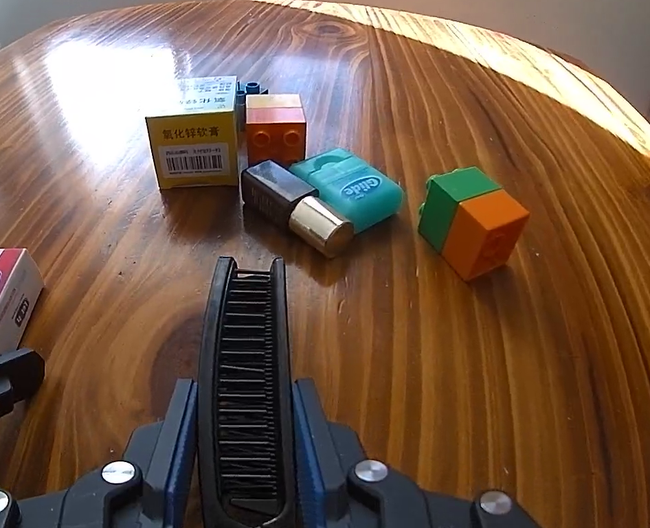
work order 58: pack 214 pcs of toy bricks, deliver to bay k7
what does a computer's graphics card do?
it handles the work of drawing images and video for the screen.
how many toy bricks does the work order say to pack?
214 pcs
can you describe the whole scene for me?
a black gripper reaches over a shiny wooden table with a curved edge, and bright sunlight falls across the far side. a few small things sit on it, including a yellow box with chinese text, some orange and green toy blocks, a teal glide case and a small dark container with a gold part. part of another box shows at the left edge.
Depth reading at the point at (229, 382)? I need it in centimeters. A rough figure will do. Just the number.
11
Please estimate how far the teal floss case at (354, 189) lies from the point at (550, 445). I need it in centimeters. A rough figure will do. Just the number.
14
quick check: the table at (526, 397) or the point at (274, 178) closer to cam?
table at (526, 397)
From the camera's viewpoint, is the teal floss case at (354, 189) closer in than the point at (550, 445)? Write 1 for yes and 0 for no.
0
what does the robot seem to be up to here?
it looks like a gripper is getting ready to pick up or sort small items on a tabletop.
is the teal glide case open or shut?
it looks shut.
